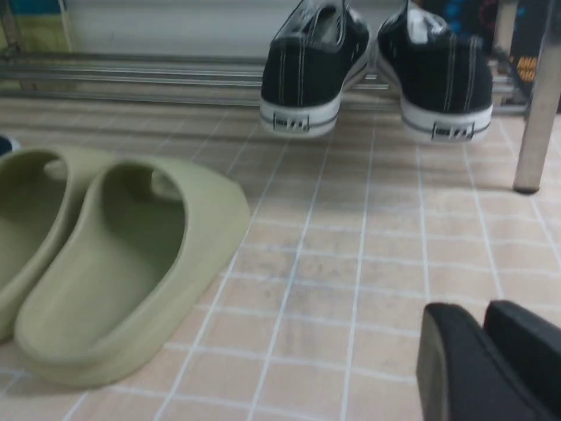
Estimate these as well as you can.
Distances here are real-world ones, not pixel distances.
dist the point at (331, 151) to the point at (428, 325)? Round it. 0.50 metres.
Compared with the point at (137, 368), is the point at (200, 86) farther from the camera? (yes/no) Yes.
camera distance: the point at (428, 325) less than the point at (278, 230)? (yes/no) Yes.
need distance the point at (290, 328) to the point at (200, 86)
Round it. 0.48 metres.
